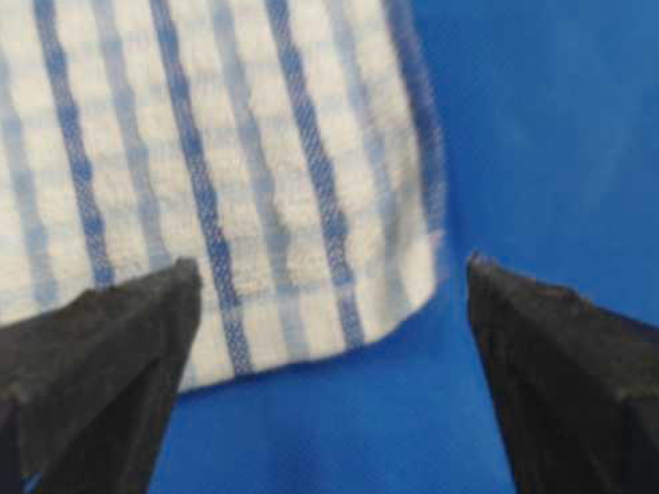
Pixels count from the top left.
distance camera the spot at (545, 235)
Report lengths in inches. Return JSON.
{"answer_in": 8.2}
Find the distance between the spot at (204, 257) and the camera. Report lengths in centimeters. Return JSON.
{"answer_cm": 20.1}
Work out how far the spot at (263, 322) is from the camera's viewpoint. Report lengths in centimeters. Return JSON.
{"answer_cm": 19.8}
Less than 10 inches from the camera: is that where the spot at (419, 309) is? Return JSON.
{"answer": true}
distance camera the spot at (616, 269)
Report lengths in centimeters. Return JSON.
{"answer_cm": 20.7}
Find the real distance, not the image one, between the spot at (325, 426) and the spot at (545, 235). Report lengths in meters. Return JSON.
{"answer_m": 0.070}
